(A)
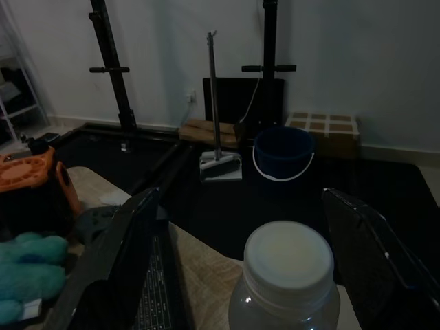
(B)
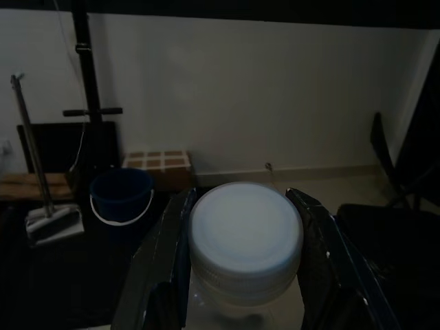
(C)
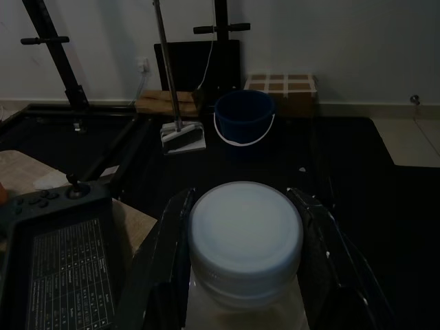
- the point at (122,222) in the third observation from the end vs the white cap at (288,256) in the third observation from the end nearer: The point at (122,222) in the third observation from the end
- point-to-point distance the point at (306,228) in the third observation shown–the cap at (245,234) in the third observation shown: 1.8 cm
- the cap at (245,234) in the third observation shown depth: 7.8 cm
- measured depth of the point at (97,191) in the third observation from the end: 36.6 cm
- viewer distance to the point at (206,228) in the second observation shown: 8.2 cm
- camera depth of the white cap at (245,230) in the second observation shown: 8.2 cm
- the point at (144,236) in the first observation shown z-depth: 8.4 cm
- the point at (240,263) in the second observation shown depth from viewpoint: 7.4 cm
